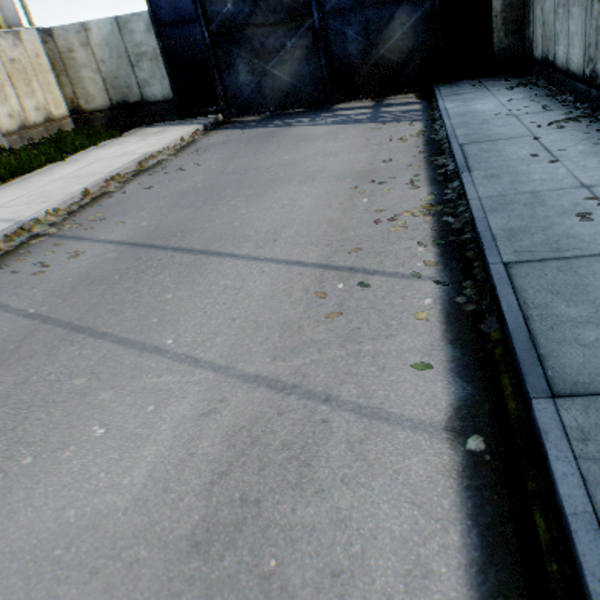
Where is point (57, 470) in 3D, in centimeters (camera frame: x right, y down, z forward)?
(-167, 117, 390)

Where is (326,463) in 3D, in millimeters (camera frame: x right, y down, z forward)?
(201, 1043, 3332)

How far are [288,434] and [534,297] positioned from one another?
2308 millimetres

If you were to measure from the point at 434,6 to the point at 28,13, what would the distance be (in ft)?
103

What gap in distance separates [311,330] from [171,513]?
194 centimetres

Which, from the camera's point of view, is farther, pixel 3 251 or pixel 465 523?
pixel 3 251

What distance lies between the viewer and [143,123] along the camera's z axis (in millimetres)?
18382

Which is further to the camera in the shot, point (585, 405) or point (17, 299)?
point (17, 299)

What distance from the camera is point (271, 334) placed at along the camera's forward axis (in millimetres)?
4797

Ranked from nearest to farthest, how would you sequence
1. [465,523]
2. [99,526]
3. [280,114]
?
[465,523] < [99,526] < [280,114]

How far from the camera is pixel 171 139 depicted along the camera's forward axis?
47.8 feet

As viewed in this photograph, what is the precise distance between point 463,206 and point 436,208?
0.40 meters

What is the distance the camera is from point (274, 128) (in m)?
14.4

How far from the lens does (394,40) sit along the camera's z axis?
49.5ft

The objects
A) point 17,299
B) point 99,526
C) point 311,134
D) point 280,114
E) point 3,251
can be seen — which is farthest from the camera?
point 280,114

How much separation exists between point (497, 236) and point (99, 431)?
163 inches

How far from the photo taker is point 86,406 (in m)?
4.47

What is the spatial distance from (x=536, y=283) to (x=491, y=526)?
7.50 feet

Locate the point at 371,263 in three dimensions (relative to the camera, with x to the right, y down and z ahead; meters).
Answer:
(0.85, -0.43, 5.61)

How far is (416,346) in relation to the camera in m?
4.14

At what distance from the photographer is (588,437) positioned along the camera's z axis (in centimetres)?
274

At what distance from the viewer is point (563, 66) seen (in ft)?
34.6
